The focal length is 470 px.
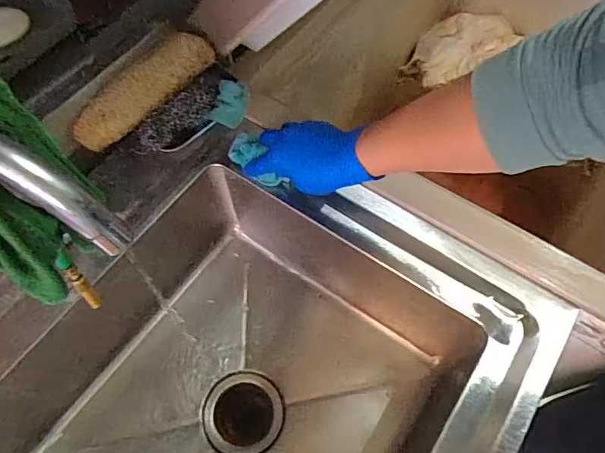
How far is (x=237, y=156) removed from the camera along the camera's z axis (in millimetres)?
611

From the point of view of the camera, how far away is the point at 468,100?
39.6cm

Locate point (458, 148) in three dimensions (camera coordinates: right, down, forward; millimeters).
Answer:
(141, -71, 421)

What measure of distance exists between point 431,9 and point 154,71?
1015mm

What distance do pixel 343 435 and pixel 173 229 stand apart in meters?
0.385

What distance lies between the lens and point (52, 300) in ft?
1.110

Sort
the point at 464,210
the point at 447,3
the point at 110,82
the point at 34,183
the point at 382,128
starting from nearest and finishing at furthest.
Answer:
the point at 34,183 → the point at 382,128 → the point at 110,82 → the point at 464,210 → the point at 447,3

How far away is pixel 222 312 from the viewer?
28.67 inches

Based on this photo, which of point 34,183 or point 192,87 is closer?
point 34,183

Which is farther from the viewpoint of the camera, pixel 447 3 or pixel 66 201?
pixel 447 3

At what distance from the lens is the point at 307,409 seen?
2.198 feet

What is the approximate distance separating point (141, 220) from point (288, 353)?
302 mm

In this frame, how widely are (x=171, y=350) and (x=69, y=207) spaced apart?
1.566 feet

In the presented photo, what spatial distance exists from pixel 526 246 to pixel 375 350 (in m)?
0.265

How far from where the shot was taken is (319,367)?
27.34 inches

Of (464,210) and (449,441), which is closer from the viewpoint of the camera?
(449,441)

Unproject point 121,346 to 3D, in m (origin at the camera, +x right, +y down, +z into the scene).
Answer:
(-0.264, 0.176, 0.679)

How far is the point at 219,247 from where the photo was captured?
75.9 cm

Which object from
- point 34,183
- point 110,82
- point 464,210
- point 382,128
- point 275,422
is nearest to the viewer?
point 34,183

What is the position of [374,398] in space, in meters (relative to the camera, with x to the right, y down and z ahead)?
(0.105, 0.250, 0.674)

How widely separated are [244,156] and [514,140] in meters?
0.326

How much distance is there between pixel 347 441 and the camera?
65.3 centimetres

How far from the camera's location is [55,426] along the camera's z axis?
25.15 inches
